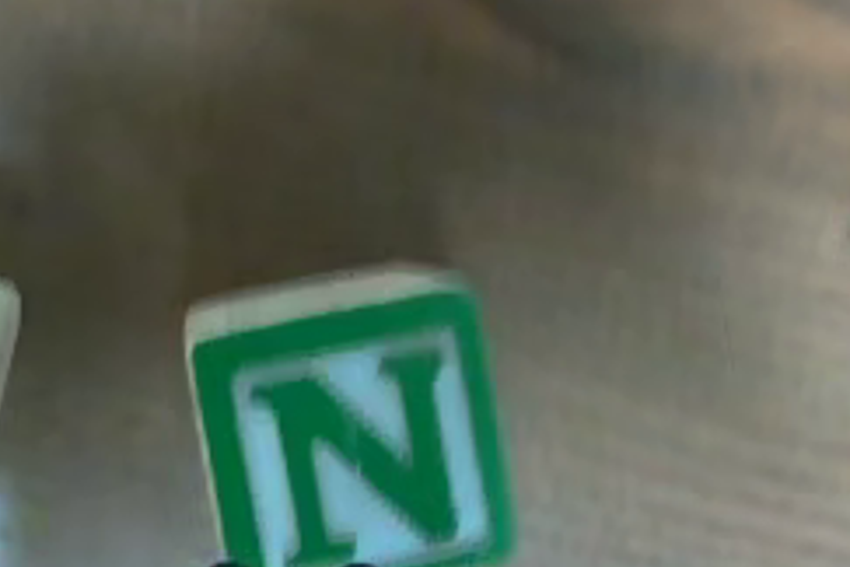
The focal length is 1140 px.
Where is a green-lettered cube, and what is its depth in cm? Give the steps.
Pixel: (337, 365)
Edges: (206, 464), (495, 409)
Size in the image = √((495 - 206)² + (464 - 409)²) = 294 px
Real size ≈ 2.9 cm
Distance from the camera = focal length × real size / size in the image = 1140 × 2.9 / 294 = 11.2 cm
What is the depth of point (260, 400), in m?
0.11
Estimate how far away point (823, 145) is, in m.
0.15
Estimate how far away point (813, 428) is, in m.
0.15
